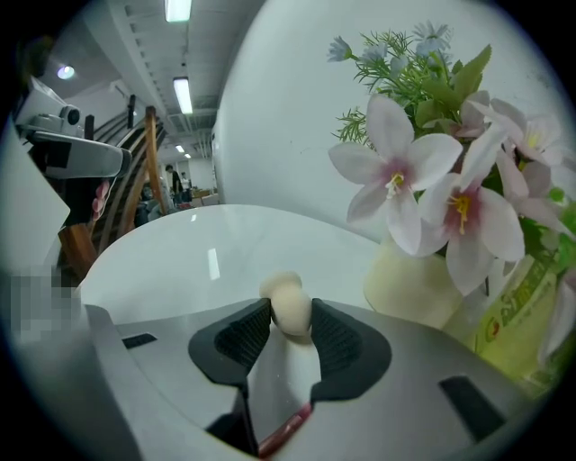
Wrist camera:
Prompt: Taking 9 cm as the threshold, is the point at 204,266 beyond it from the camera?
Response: Yes.

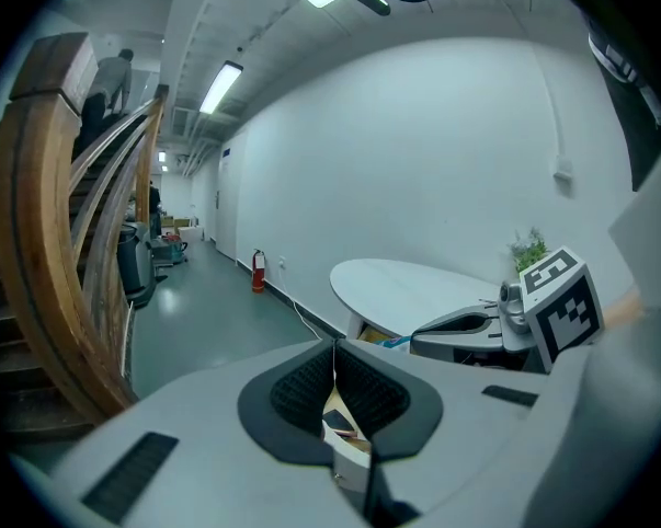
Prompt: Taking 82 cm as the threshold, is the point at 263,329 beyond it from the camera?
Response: Yes.

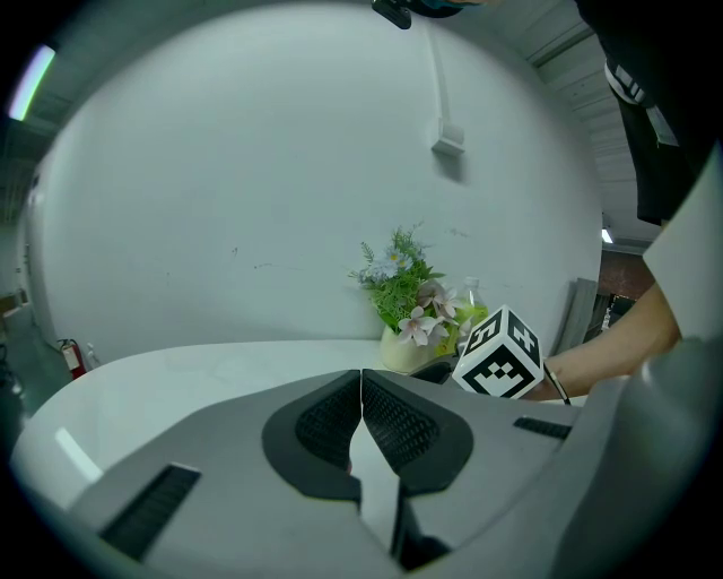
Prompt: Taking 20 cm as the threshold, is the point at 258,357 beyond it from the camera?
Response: Yes.

